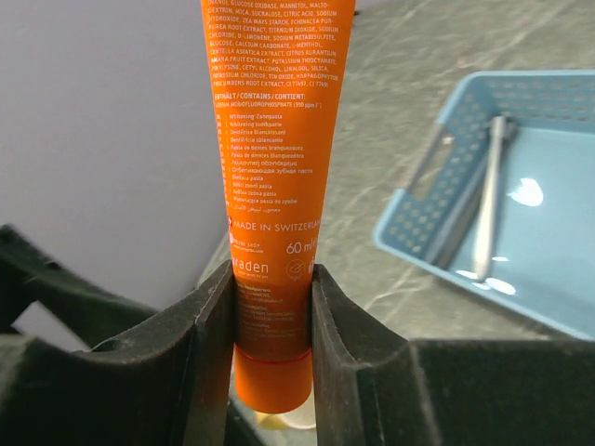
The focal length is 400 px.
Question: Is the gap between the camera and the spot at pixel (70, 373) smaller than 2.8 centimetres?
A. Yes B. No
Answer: B. No

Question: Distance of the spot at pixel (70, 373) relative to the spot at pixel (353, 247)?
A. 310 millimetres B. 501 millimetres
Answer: B. 501 millimetres

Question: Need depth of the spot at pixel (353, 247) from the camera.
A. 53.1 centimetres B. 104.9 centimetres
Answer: A. 53.1 centimetres

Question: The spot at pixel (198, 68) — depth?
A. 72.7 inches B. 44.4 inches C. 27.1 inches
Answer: C. 27.1 inches

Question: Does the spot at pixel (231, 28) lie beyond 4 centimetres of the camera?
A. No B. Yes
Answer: B. Yes

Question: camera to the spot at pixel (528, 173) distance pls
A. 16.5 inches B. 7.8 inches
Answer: A. 16.5 inches

